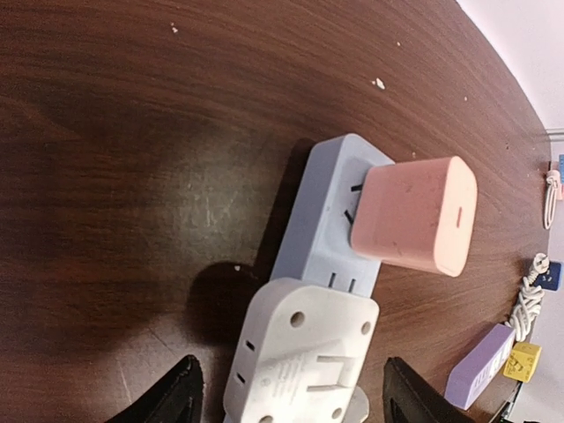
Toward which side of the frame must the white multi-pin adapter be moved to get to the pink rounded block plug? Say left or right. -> right
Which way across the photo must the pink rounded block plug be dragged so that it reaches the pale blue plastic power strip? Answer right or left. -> left
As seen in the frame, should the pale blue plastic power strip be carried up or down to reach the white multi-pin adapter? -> down
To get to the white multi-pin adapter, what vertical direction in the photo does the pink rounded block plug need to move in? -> down
